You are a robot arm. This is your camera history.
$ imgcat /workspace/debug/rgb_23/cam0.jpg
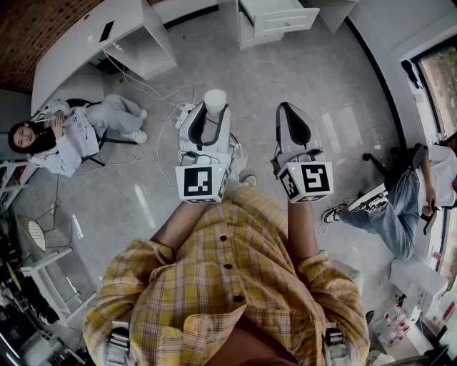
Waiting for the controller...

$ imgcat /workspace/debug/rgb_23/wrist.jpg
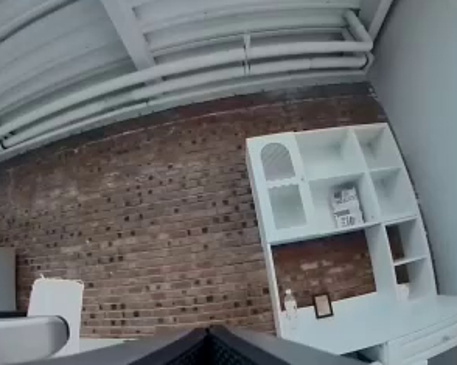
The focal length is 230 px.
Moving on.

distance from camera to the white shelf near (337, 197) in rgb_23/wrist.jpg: 1.47 m
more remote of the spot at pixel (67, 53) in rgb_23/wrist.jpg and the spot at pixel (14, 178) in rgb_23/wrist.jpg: the spot at pixel (14, 178) in rgb_23/wrist.jpg
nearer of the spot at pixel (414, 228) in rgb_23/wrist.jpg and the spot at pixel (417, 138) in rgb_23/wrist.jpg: the spot at pixel (414, 228) in rgb_23/wrist.jpg
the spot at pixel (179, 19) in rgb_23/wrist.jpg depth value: 1.57 m
